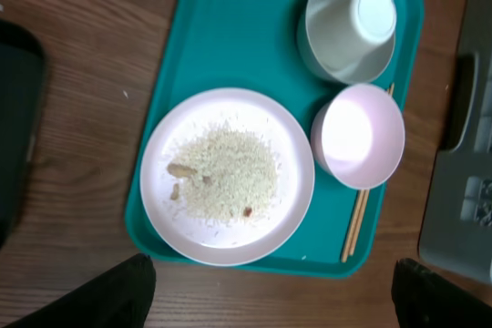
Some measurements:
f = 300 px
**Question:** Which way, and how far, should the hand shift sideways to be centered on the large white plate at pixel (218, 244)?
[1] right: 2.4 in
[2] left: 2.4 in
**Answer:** 2

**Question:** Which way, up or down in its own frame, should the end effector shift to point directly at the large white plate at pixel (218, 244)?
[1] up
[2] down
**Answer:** 2

